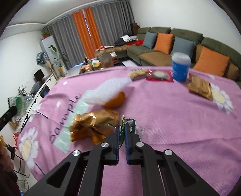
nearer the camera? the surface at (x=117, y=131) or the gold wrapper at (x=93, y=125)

the surface at (x=117, y=131)

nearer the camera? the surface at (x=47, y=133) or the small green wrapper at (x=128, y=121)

the small green wrapper at (x=128, y=121)

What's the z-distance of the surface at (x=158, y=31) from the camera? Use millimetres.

1447 mm

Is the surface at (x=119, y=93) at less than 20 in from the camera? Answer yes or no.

yes

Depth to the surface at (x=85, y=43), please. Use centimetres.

279.8 cm

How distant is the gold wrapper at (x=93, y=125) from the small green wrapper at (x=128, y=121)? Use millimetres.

60 mm

